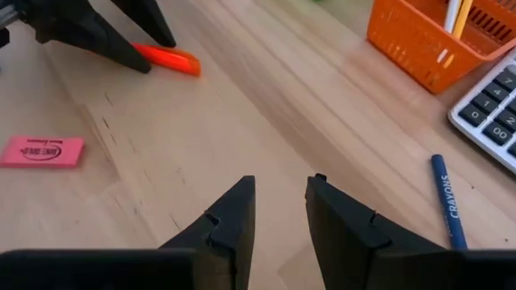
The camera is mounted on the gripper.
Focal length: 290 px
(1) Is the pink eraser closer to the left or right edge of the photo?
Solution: left
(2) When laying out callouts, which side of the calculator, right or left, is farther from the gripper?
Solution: right
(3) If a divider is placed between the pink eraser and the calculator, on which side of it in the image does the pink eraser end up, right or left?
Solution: left
